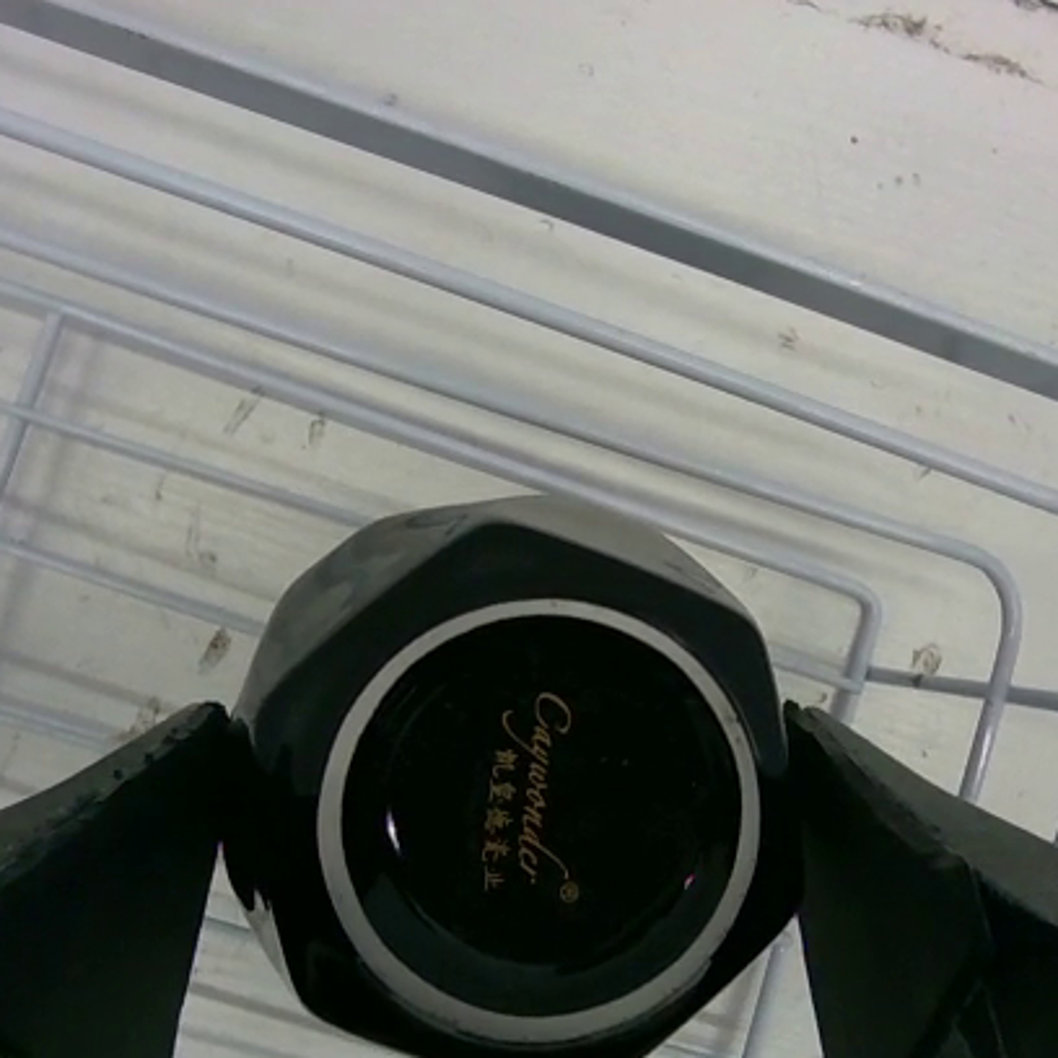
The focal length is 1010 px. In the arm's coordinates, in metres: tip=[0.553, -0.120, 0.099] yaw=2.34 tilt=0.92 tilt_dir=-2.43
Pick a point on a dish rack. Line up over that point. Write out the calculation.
Dish rack: pixel (748, 260)
Spot straight below the gripper: (500, 784)
Error right in the image ≈ 0.029 m
Error up in the image ≈ 0.068 m
Image right, in the arm's axes = (cos(yaw), sin(yaw)) = (cos(2.34), sin(2.34)) = (-0.696, 0.718)
Image up, in the arm's axes = (-sin(yaw), cos(yaw)) = (-0.718, -0.696)
Move = error right · image right + error up · image up = 0.029 · (-0.696, 0.718) + 0.068 · (-0.718, -0.696) = (-0.069, -0.027) m
New position = tip + move = (0.553, -0.120) + (-0.069, -0.027) = (0.484, -0.147) m
Distance to move = √((-0.069)² + (-0.027)²) = 0.074 m
Lined up before the move (within 0.02 m)? 0.074 ≥ 0.02, so no
